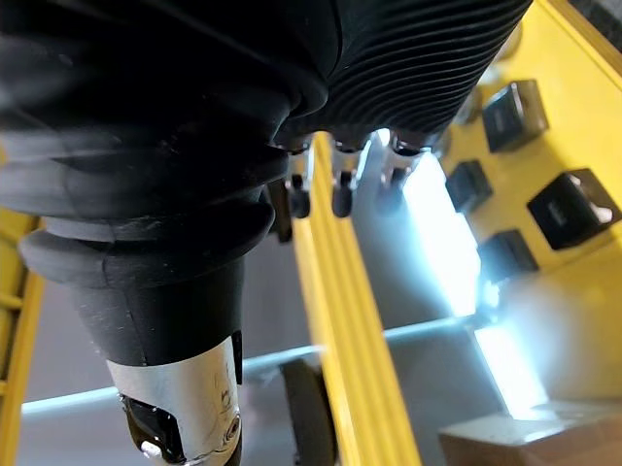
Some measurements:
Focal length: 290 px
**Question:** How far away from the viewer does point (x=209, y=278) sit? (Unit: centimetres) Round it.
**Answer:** 7 cm

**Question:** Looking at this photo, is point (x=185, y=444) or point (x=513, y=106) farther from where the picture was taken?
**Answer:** point (x=513, y=106)

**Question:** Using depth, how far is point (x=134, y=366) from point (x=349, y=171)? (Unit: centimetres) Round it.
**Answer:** 13 cm

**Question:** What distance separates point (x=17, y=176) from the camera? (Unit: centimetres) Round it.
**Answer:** 5 cm

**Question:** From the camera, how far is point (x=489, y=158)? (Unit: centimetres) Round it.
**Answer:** 65 cm

